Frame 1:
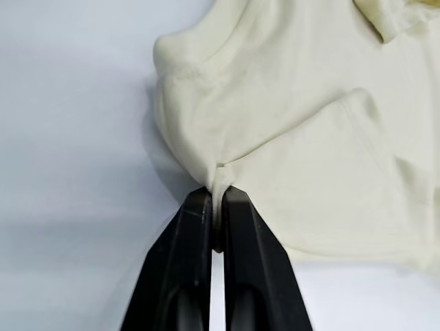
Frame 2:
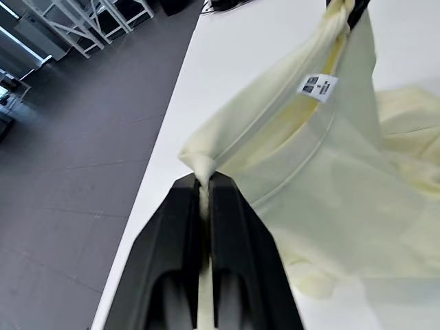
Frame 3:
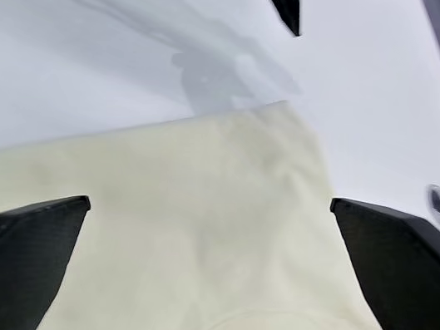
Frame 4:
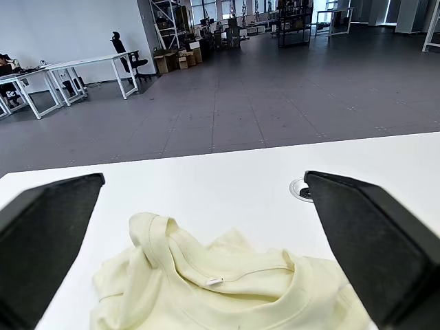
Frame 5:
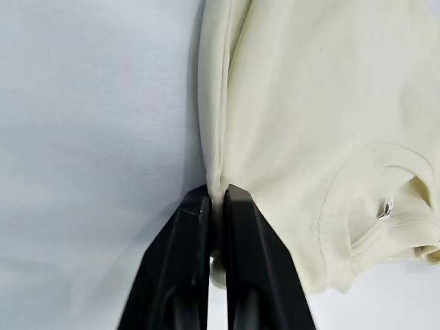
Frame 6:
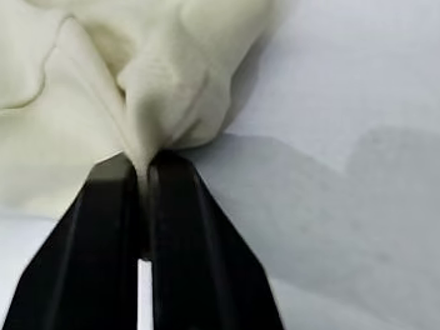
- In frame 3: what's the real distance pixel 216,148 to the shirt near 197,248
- It comes to 85 millimetres.
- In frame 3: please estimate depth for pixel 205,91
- 233 millimetres.
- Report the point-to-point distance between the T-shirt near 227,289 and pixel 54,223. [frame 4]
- Estimated: 228 millimetres.
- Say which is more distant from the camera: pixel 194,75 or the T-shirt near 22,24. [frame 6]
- The T-shirt near 22,24 sits farther back.
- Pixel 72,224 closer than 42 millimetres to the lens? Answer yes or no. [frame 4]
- no
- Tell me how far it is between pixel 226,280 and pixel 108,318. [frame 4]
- Roughly 143 millimetres in a straight line.
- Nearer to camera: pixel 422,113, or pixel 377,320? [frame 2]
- Pixel 377,320 is nearer the lens.
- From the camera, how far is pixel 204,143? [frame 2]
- Approximately 93 millimetres.
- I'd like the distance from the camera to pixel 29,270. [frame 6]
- Approximately 61 millimetres.
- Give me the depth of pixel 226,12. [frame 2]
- Estimated at 757 millimetres.
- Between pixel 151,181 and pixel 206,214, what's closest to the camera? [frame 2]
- Pixel 206,214 is in front.
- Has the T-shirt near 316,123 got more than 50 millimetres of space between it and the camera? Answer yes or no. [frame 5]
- yes
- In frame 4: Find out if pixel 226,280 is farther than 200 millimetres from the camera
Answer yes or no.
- yes
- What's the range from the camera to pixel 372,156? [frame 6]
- Looks like 86 millimetres.
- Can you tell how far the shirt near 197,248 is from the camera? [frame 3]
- Its depth is about 175 millimetres.
